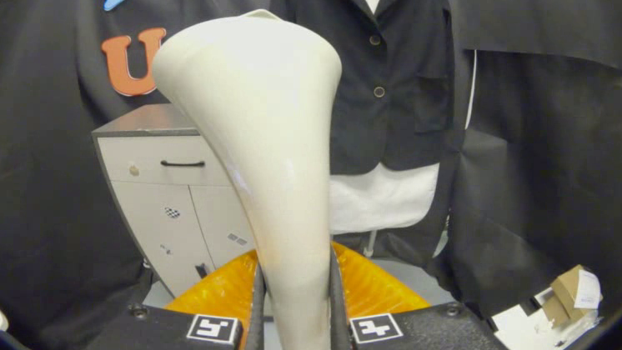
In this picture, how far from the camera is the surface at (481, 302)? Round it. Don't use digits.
thirty-nine inches
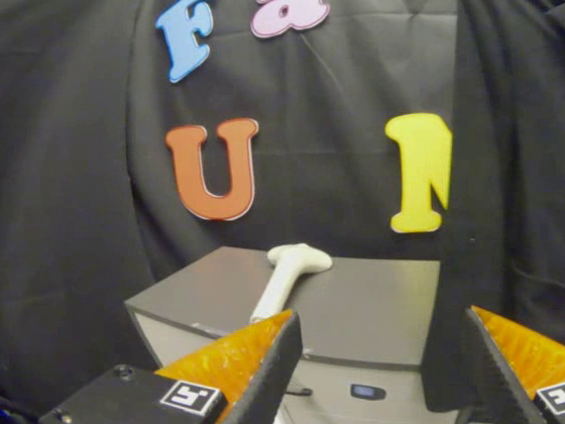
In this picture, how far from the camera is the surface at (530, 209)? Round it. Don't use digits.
nine inches
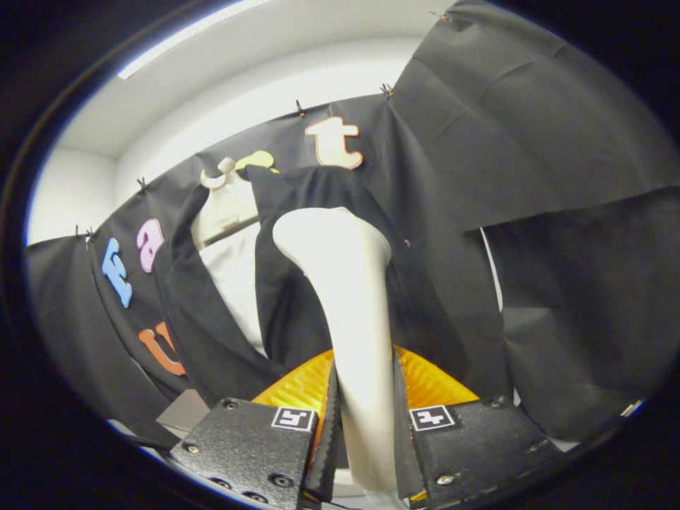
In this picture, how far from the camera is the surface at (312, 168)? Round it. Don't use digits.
thirteen inches
